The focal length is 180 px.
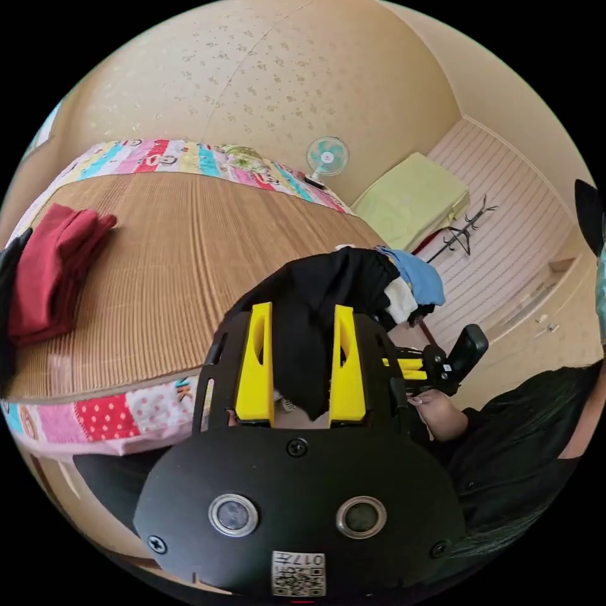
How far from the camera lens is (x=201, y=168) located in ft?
1.895

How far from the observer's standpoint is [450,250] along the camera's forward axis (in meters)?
1.643

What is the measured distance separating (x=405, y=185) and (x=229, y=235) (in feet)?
6.815

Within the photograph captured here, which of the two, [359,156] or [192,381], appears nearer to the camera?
[192,381]

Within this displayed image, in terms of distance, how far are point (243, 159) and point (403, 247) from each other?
170.7cm

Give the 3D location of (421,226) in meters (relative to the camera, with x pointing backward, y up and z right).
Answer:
(-1.540, 0.883, 1.228)

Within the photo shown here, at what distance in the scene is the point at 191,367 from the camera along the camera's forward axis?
9.46 inches

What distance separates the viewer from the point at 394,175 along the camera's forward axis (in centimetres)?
156.0

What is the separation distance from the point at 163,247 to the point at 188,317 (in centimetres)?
20.1

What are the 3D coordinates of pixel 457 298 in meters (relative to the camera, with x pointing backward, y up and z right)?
(-1.752, 0.141, 1.909)

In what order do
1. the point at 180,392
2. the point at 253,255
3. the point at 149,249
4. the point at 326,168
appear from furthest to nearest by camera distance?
the point at 326,168 > the point at 253,255 > the point at 149,249 > the point at 180,392

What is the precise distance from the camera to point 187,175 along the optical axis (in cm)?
50.6

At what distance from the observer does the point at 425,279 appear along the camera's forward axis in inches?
27.58

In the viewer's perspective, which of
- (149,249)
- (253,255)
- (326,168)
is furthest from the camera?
(326,168)

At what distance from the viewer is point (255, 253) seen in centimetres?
45.5

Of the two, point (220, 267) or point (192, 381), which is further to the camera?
point (220, 267)

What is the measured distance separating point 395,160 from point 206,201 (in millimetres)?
2176

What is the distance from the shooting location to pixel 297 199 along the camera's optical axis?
84.8 centimetres

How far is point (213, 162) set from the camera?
0.668 metres

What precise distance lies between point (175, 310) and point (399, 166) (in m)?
2.454

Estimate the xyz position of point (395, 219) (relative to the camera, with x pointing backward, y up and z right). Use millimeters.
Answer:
(-1688, 999, 996)

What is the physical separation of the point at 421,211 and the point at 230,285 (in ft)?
6.740

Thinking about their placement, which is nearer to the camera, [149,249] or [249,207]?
[149,249]
